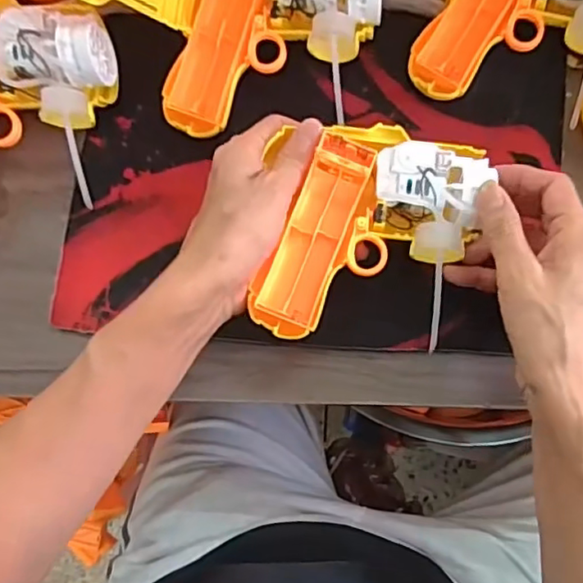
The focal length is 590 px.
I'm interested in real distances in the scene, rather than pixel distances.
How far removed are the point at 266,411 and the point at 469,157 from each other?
301 mm

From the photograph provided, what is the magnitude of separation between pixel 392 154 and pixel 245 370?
0.158m

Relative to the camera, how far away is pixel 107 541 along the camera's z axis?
0.555 m

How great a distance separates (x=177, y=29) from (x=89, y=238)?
0.142 m

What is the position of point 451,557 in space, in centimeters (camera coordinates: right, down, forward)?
(12.8, 21.4, 43.1)

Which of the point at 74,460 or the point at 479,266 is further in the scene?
the point at 479,266

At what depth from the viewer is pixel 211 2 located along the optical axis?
414 mm

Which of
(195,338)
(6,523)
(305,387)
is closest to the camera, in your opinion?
(6,523)

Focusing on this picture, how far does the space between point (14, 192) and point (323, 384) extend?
240mm

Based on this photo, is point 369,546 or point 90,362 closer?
point 90,362

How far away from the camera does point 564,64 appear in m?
0.399

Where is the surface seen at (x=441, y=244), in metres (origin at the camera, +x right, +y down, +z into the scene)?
(0.088, -0.026, 0.340)

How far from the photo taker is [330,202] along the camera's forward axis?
0.359 meters

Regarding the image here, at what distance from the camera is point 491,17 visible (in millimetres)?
391

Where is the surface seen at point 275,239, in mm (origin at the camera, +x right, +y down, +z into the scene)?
(-7, -27, 339)

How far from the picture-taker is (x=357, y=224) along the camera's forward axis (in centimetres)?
34.7

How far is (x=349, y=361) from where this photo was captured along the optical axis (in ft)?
1.221

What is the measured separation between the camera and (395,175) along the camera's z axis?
34.7cm

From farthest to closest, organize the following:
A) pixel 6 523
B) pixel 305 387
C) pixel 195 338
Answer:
1. pixel 305 387
2. pixel 195 338
3. pixel 6 523

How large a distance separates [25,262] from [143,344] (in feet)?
0.486

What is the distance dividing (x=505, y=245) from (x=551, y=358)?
6.5 centimetres

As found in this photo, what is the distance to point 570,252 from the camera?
293mm

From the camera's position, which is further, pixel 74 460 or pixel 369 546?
pixel 369 546
